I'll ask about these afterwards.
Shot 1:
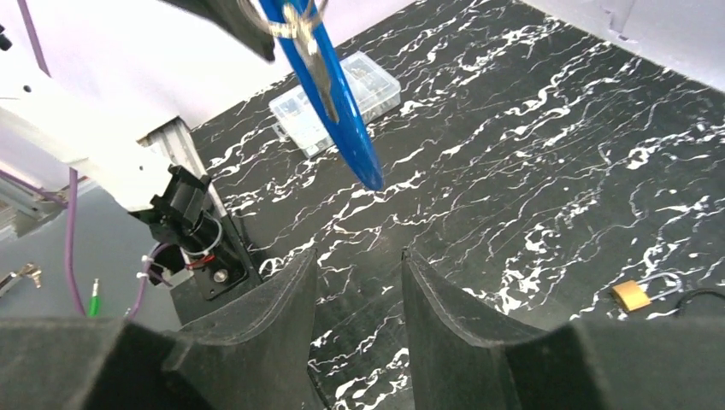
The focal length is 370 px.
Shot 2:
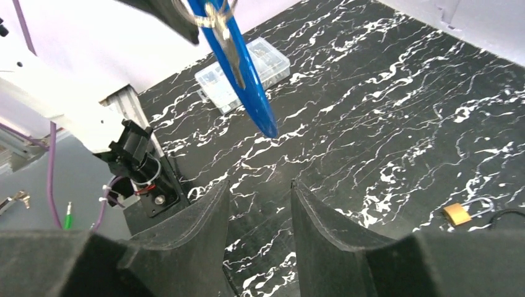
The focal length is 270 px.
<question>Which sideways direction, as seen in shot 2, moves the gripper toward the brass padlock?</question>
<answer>Right.</answer>
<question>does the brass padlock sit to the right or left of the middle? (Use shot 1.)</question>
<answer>Right.</answer>
